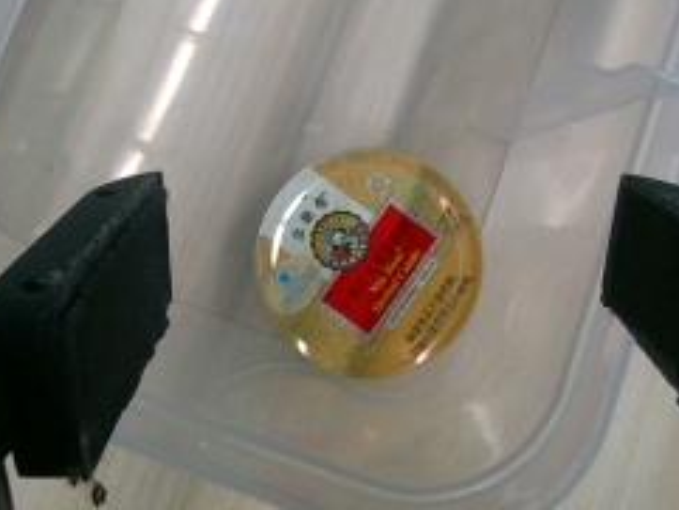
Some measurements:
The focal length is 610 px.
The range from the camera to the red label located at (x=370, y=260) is nineteen centimetres.
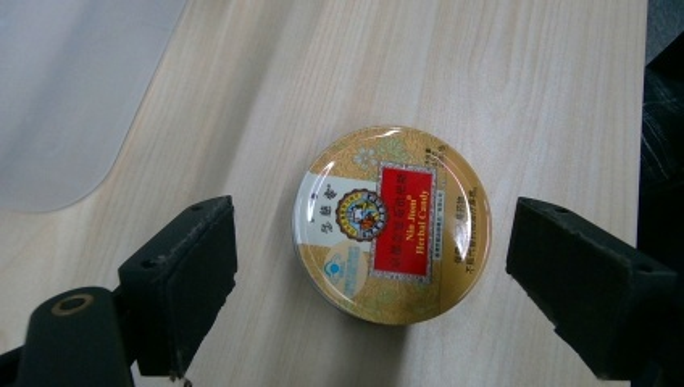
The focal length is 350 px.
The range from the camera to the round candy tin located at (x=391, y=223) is twelve centimetres.
